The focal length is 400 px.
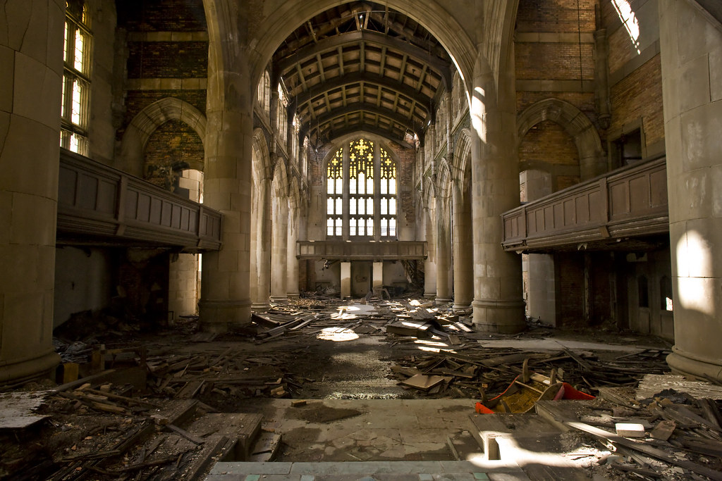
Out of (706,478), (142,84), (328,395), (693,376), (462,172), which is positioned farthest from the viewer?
(462,172)

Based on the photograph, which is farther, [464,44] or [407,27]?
[407,27]

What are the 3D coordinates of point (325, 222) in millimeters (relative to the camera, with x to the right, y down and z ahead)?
(-2724, -1403, 30969)

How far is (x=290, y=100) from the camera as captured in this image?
22.9 meters

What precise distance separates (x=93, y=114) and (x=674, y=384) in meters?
15.7

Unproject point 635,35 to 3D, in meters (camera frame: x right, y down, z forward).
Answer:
(8.05, -6.01, 11.86)

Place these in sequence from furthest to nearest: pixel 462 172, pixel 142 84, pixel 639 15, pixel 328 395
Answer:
pixel 462 172
pixel 142 84
pixel 639 15
pixel 328 395

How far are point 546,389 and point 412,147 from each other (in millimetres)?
27173

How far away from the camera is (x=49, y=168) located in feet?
15.2

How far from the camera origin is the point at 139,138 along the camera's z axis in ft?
46.8

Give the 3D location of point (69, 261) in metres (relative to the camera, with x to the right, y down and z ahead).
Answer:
(-7.91, 0.57, 10.98)

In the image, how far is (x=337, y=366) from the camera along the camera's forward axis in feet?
27.6

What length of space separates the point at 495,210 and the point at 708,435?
9.39 metres

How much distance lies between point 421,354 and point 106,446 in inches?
271

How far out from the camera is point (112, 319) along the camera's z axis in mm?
11961

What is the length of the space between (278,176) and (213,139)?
376 inches

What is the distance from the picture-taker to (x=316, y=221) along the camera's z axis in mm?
30797

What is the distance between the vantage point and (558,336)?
11.2 metres

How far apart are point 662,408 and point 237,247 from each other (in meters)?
11.0

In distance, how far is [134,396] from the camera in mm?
5484

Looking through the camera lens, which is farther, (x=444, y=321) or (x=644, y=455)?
(x=444, y=321)

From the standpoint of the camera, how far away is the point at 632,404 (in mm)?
4414

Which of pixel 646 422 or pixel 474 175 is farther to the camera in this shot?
pixel 474 175
